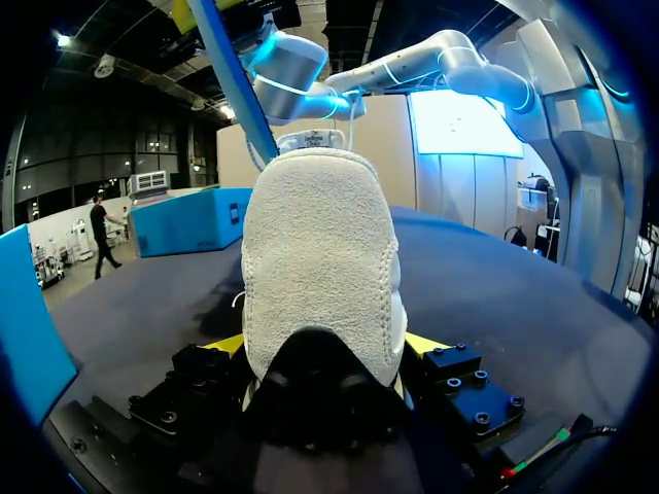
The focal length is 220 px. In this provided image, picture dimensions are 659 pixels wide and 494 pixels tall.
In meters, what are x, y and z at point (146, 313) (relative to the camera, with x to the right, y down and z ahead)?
(-0.222, 0.075, 0.191)

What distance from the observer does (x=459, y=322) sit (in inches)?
6.17

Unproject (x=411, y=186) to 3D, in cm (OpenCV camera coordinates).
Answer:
(87.4, -68.4, 208.9)

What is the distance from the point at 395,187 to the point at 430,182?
1.297 feet

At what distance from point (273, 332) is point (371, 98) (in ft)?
8.197

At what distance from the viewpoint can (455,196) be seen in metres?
2.071

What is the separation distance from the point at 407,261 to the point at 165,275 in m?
0.417

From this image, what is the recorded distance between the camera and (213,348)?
0.083 meters

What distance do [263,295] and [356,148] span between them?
2319mm

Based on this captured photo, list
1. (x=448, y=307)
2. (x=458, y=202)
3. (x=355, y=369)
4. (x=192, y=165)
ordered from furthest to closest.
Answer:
(x=192, y=165)
(x=458, y=202)
(x=448, y=307)
(x=355, y=369)

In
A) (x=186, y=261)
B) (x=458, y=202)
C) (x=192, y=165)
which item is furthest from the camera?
(x=192, y=165)

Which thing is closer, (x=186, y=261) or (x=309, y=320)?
(x=309, y=320)

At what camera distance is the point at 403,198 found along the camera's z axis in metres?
2.146

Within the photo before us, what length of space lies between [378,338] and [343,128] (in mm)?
2404

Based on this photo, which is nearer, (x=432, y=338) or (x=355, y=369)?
(x=355, y=369)

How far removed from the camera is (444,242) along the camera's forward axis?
39.3 cm

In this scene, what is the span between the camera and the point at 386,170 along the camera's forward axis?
2093 millimetres

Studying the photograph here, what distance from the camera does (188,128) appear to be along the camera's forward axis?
4.783 metres

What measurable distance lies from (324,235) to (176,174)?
22.336ft

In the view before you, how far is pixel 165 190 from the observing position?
2477 millimetres

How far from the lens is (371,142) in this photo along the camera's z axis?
2036mm

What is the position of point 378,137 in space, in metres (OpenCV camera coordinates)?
(0.527, -1.195, 2.001)

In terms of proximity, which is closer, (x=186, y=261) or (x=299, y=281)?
(x=299, y=281)
